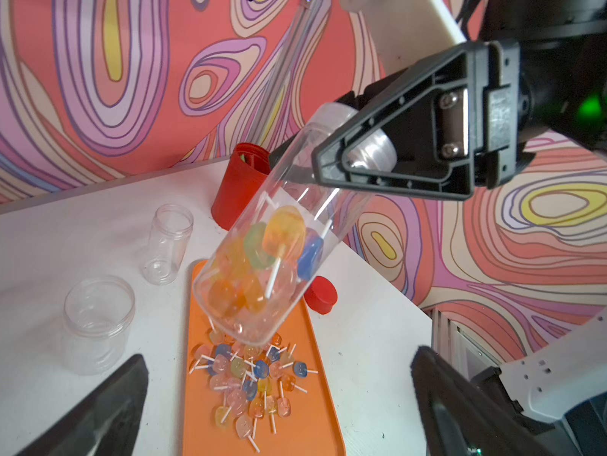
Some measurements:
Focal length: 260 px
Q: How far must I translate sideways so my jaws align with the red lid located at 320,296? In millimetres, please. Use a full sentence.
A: The horizontal offset in the image from the tool tip to the red lid located at 320,296 is 101 mm right.
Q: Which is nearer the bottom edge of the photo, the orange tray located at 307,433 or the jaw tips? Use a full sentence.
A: The orange tray located at 307,433 is closer to the bottom edge than the jaw tips.
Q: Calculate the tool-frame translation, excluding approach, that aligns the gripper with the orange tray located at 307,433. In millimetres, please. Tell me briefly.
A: Move the gripper 52 mm right and 311 mm down.
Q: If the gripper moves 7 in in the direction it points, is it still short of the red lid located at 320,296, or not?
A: Yes.
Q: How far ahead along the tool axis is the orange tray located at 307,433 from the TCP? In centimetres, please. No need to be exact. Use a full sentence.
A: In the pointing direction, the distance still to close between the jaws and the orange tray located at 307,433 is 13 cm.
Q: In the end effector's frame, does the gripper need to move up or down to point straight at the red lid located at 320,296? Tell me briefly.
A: Move down.
